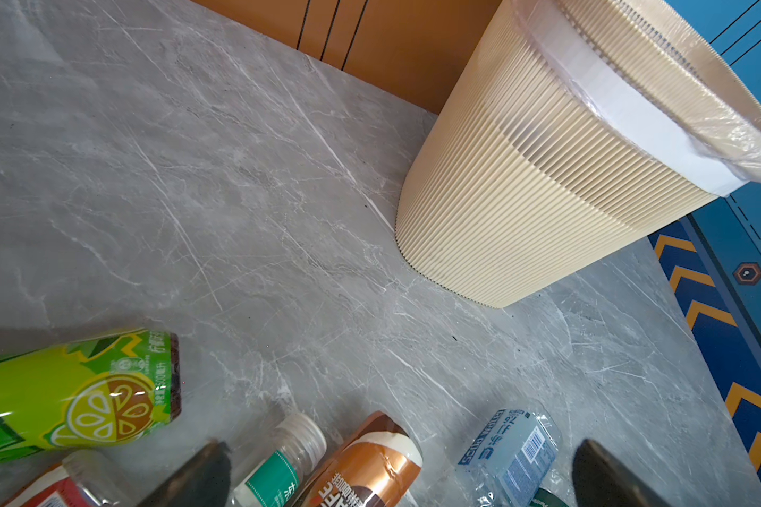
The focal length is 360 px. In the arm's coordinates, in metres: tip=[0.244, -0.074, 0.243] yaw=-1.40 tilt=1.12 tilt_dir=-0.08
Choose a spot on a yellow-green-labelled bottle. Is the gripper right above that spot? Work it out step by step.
Yellow-green-labelled bottle: at (32, 397)
Where the gripper would land: (266, 497)
Error right in the image ≈ -0.134 m
Error up in the image ≈ 0.040 m
Image right, in the arm's axes = (cos(yaw), sin(yaw)) = (cos(-1.40), sin(-1.40)) = (0.170, -0.985)
Image up, in the arm's axes = (-sin(yaw), cos(yaw)) = (0.985, 0.170)
Move = error right · image right + error up · image up = -0.134 · (0.170, -0.985) + 0.040 · (0.985, 0.170) = (0.017, 0.139) m
New position = tip + move = (0.244, -0.074) + (0.017, 0.139) = (0.261, 0.065) m
Length of the move = √(0.017² + 0.139²) = 0.140 m
Lined up (within 0.02 m)? 0.140 ≥ 0.02, so no
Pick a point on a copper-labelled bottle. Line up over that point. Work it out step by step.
Copper-labelled bottle: at (347, 497)
Where the gripper would land: (266, 497)
Error right in the image ≈ 0.052 m
Error up in the image ≈ 0.000 m
Image right, in the arm's axes = (cos(yaw), sin(yaw)) = (cos(-1.40), sin(-1.40)) = (0.170, -0.985)
Image up, in the arm's axes = (-sin(yaw), cos(yaw)) = (0.985, 0.170)
Move = error right · image right + error up · image up = 0.052 · (0.170, -0.985) + 0.000 · (0.985, 0.170) = (0.009, -0.051) m
New position = tip + move = (0.244, -0.074) + (0.009, -0.051) = (0.253, -0.125) m
Length of the move = √(0.009² + (-0.051)²) = 0.052 m
Lined up before the move (within 0.02 m)? 0.052 ≥ 0.02, so no
